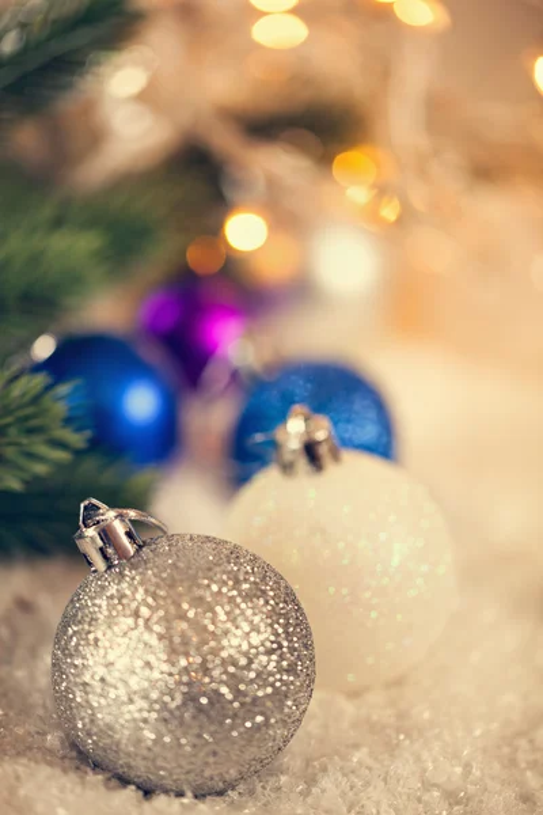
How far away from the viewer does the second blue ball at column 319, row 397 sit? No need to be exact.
0.47 m from the camera.
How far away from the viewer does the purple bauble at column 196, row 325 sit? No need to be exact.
0.59 m from the camera.
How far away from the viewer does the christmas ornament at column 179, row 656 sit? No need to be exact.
0.31 m from the camera.
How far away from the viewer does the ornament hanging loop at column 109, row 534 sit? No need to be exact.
0.33 m from the camera.
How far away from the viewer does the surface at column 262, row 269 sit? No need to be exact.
0.66 m from the camera.
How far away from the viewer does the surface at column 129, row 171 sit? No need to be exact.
0.60 m from the camera.
